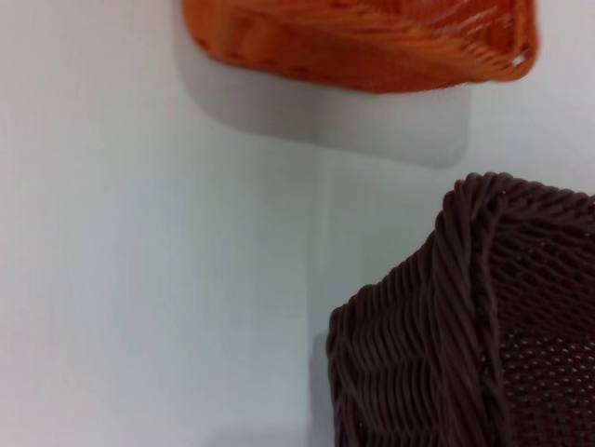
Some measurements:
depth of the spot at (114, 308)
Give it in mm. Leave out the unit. 263
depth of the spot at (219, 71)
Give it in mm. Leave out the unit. 314
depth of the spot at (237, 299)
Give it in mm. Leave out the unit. 290
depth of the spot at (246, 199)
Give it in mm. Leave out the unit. 304
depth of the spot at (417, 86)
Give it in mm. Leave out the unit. 312
